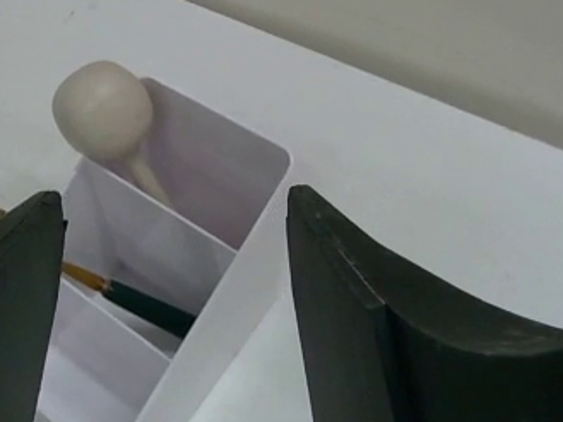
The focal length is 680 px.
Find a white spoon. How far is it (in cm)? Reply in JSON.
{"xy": [101, 105], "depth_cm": 31.0}
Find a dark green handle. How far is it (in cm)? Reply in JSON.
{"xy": [170, 318], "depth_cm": 35.6}
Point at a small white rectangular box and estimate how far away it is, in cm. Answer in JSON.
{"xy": [124, 386], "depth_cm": 35.6}
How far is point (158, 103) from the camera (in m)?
0.35
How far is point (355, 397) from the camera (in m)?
0.08
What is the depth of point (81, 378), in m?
0.38
